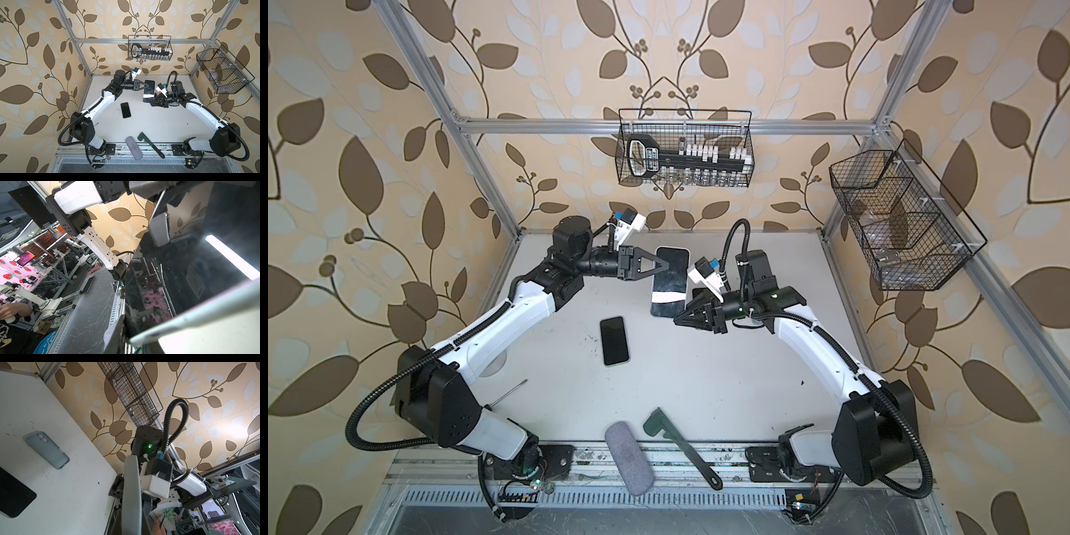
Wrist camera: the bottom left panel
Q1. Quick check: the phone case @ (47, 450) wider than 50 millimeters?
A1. yes

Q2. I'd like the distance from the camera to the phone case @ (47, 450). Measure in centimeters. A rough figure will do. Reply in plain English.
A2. The phone case @ (47, 450) is at a depth of 40 centimeters.

